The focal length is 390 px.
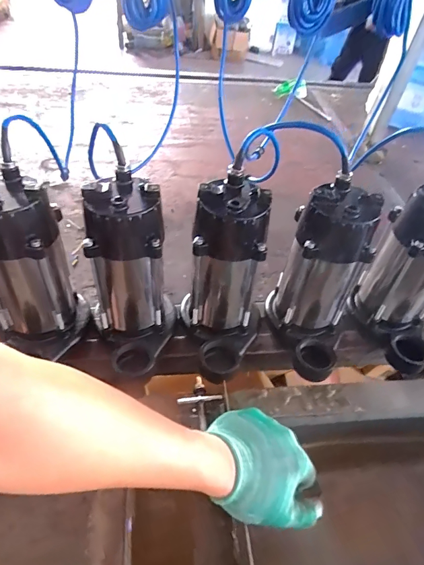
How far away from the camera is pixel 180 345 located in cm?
57.0

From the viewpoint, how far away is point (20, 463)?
240 mm

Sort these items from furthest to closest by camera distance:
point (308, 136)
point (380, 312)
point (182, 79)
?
1. point (182, 79)
2. point (308, 136)
3. point (380, 312)

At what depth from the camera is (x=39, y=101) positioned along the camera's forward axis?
1.094 meters

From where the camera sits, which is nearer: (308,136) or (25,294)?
(25,294)

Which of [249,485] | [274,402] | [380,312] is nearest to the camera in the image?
[249,485]

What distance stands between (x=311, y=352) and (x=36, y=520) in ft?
3.221

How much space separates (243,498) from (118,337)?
267 millimetres

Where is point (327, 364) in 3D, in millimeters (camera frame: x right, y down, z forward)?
(159, 112, 531)

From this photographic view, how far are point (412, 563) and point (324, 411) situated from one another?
0.668ft

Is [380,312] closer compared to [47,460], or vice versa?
[47,460]

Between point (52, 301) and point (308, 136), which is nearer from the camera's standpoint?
point (52, 301)

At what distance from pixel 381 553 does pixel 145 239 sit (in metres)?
0.493

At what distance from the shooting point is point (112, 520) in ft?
1.331

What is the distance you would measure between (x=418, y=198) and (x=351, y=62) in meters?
2.321

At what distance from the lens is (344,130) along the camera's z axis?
1.186 metres

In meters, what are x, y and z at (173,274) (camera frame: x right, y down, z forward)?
(-0.066, -0.014, 0.676)

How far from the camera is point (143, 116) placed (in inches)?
44.76

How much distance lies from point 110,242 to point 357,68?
2530mm

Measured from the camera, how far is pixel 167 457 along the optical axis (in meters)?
0.296

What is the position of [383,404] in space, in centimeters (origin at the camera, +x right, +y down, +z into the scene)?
(23.4, 16.7, 52.7)

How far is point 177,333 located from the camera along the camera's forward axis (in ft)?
1.896

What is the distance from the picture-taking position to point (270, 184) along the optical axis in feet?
3.107
